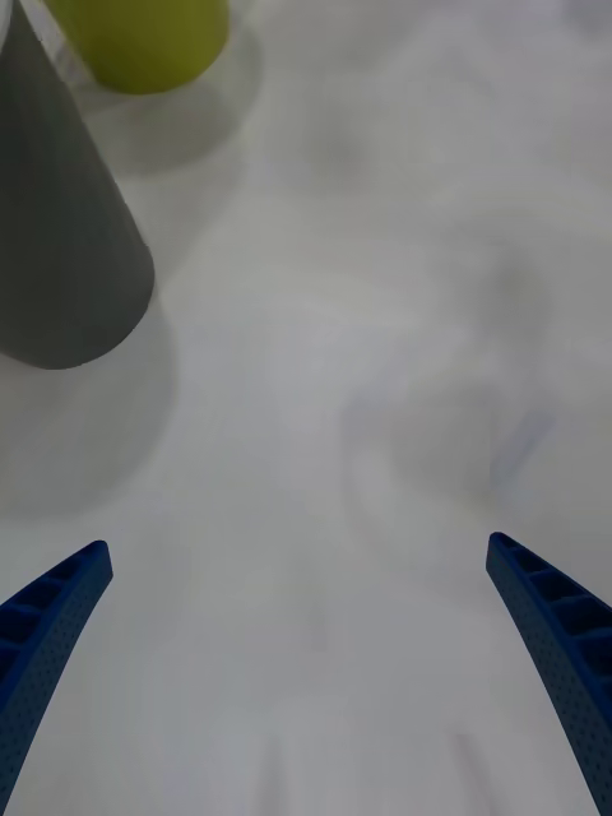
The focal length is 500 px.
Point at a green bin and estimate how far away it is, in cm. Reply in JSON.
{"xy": [139, 38], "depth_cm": 43.4}
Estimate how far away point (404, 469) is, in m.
0.36
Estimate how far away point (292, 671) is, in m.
0.33
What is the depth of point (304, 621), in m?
0.34
